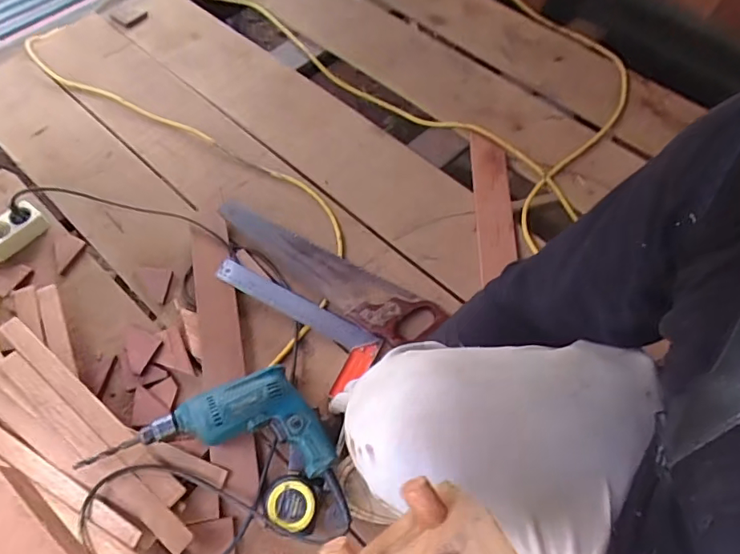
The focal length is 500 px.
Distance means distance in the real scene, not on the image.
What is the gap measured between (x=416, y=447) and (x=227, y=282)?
23.37 inches

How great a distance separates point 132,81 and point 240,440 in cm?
84.9

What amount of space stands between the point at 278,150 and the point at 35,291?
505 millimetres

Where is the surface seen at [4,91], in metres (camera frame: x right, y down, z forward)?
(-0.797, -0.405, 1.030)

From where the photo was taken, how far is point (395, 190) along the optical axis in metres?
0.97

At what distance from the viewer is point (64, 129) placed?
3.268 feet

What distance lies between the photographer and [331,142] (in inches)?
38.83

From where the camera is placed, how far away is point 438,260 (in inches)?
36.15

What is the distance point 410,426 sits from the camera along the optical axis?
32.7 centimetres

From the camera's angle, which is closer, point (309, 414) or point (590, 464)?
point (590, 464)

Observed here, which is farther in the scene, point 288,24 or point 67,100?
point 288,24

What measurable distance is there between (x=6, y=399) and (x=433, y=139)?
0.90m

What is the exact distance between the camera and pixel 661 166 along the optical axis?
310 mm

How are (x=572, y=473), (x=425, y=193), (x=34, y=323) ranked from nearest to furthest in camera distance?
(x=572, y=473), (x=34, y=323), (x=425, y=193)

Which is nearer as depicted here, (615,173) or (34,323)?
(34,323)

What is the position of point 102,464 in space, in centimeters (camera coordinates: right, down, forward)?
(-36.6, 25.7, 65.6)

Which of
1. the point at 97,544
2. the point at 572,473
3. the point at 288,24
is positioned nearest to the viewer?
the point at 572,473

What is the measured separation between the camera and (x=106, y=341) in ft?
2.53

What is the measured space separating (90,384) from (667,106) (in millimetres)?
1259

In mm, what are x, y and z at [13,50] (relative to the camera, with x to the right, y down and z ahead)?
(-829, -528, 1100)

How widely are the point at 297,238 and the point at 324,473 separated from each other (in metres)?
0.41

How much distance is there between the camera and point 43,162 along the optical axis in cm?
96.7

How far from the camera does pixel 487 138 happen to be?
103.5cm
